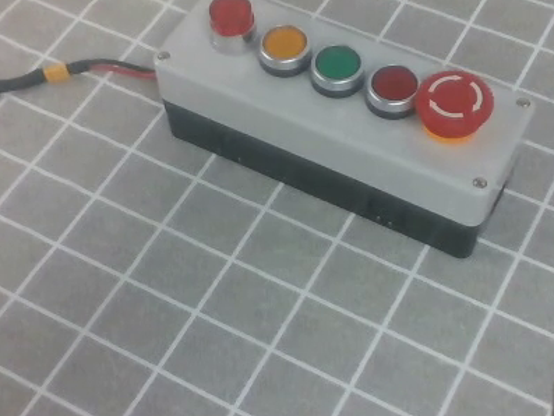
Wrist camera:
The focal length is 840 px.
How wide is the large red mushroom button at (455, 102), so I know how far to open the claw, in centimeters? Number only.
3.8

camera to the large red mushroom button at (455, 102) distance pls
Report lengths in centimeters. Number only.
42.3

